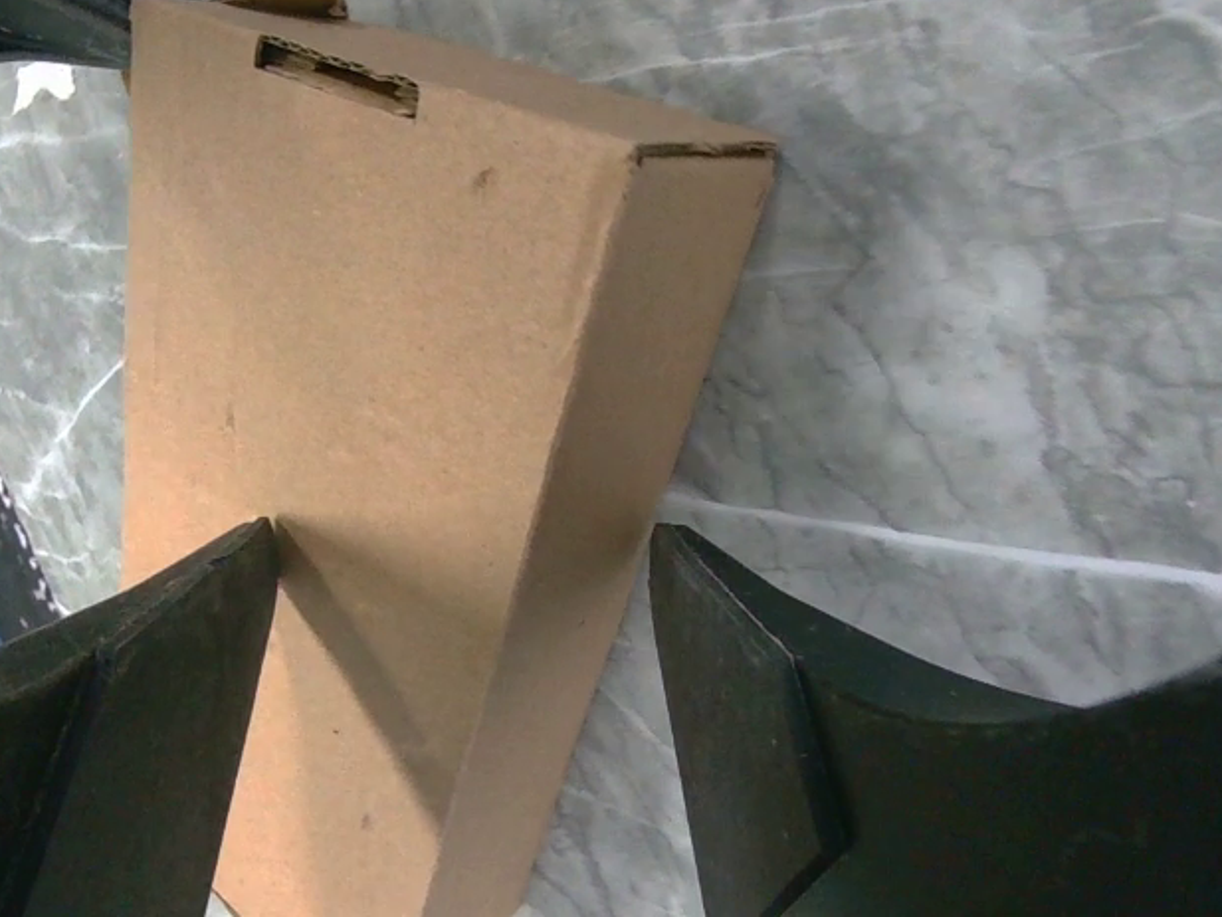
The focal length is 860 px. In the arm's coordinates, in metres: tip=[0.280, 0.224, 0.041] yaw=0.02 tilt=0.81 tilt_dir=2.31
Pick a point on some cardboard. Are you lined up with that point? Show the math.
Cardboard: pixel (442, 228)
Where the gripper would land if lowered straight down: (463, 545)
Error right in the picture ≈ 0.014 m (measured in the arm's xy plane; from this camera angle, the point appears left of the landing spot)
Error up in the picture ≈ 0.055 m
Picture right, in the arm's axes = (cos(yaw), sin(yaw)) = (cos(0.02), sin(0.02)) = (1.000, 0.020)
Picture up, in the arm's axes = (-sin(yaw), cos(yaw)) = (-0.020, 1.000)
Move = error right × picture right + error up × picture up = 0.014 × (1.000, 0.020) + 0.055 × (-0.020, 1.000) = (0.013, 0.055) m
New position = tip + move = (0.280, 0.224) + (0.013, 0.055) = (0.293, 0.279) m
Length of the move = √(0.013² + 0.055²) = 0.057 m
Lined up (within 0.02 m)? 0.057 ≥ 0.02, so no
